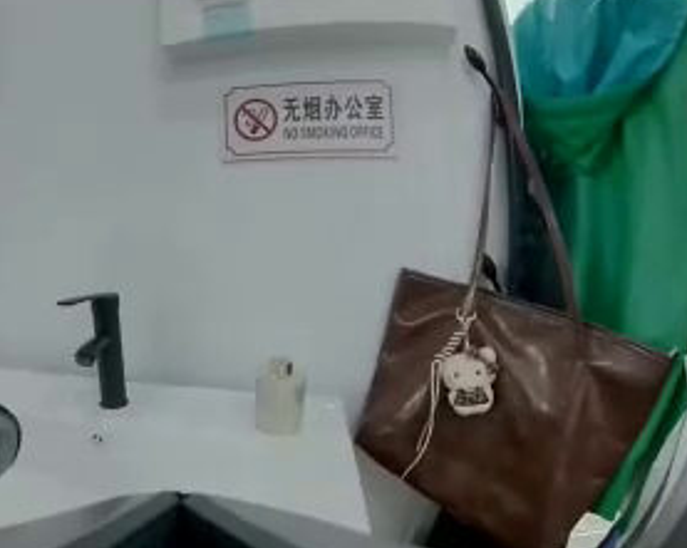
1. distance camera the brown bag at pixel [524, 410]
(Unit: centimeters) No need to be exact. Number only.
44
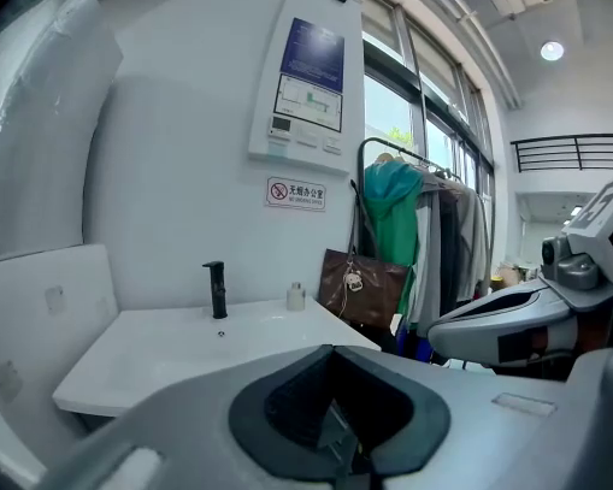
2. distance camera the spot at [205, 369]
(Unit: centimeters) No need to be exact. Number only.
31
